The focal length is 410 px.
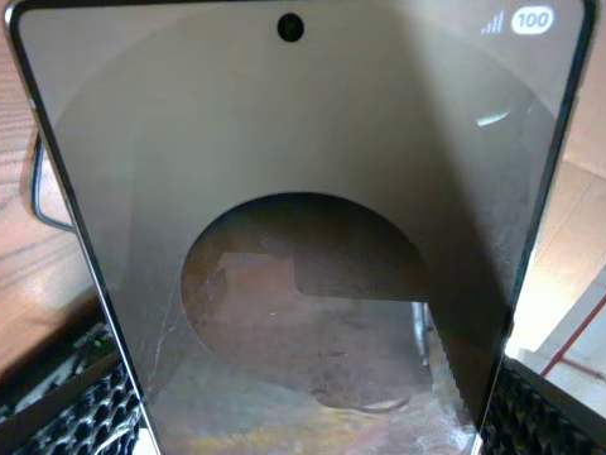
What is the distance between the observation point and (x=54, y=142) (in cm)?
6.2

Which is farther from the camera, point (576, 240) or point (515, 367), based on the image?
point (576, 240)

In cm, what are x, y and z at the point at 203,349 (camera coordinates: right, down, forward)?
(-1.9, 2.4, 8.0)

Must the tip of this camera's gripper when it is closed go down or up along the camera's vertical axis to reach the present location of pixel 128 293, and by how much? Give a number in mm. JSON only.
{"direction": "up", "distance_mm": 22}

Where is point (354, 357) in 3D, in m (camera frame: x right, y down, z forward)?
(0.010, 0.025, 0.079)

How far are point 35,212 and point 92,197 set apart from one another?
32.1 centimetres

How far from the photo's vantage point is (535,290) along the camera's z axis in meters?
0.88

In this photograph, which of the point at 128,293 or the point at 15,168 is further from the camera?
the point at 15,168

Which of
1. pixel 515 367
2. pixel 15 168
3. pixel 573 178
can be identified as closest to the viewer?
pixel 515 367

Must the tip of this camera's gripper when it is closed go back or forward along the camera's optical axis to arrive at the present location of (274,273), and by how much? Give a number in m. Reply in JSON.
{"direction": "back", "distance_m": 0.024}

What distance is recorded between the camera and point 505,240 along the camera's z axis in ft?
0.21

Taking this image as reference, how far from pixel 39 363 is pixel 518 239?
1.568ft

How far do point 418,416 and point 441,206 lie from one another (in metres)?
0.05

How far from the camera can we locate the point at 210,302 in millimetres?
75

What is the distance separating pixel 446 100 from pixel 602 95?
0.88 m

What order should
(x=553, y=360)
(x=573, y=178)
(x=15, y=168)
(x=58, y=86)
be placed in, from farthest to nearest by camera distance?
(x=553, y=360), (x=573, y=178), (x=15, y=168), (x=58, y=86)

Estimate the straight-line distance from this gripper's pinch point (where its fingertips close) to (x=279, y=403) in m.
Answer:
0.01

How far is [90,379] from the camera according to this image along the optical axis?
0.249 feet

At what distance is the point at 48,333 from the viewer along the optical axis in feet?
1.39

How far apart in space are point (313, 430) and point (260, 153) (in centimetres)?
6.3

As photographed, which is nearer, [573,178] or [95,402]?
[95,402]

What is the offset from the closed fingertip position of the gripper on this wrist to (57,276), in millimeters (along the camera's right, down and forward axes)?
(-238, 13, 303)

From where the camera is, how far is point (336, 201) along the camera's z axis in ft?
0.21

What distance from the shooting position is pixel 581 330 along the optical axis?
2.76m

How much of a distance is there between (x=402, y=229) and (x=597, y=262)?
37.98 inches

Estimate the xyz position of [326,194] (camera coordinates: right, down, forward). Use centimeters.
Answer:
(0.4, -0.5, 6.4)

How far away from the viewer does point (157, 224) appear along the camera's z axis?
68 millimetres
